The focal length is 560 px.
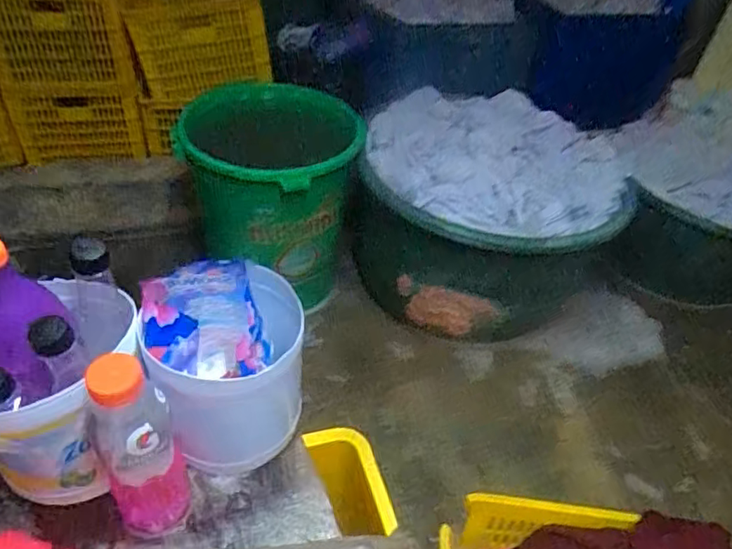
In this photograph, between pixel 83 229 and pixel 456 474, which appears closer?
pixel 456 474

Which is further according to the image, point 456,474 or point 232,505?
point 456,474

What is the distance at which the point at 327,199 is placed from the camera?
1.359m

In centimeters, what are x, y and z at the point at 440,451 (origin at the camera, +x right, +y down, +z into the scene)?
(18.1, 42.9, 134.8)

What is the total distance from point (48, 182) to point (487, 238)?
4.477 ft

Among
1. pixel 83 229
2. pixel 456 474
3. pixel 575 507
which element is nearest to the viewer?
pixel 575 507

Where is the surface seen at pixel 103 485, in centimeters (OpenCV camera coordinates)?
(-25.8, 20.7, 54.8)

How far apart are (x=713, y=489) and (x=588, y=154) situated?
0.909 meters

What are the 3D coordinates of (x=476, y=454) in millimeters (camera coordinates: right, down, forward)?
(273, 445, 1376)

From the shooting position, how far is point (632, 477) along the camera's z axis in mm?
1371

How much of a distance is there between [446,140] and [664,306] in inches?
33.98

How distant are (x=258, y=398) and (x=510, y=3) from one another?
2298 millimetres

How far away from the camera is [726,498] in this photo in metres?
1.337

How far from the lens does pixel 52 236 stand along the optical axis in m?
1.774

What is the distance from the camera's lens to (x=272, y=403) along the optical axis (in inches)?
20.57

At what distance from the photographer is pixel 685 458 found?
55.92 inches

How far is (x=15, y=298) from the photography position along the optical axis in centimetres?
47.5

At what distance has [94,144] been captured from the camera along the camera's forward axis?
1.956 m

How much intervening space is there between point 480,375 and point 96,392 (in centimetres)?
125.2

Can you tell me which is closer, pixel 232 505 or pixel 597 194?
pixel 232 505

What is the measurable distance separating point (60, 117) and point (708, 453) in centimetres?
215.7

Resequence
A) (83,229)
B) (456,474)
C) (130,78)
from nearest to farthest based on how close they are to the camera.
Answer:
(456,474), (130,78), (83,229)

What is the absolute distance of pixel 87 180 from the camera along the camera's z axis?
5.720 feet
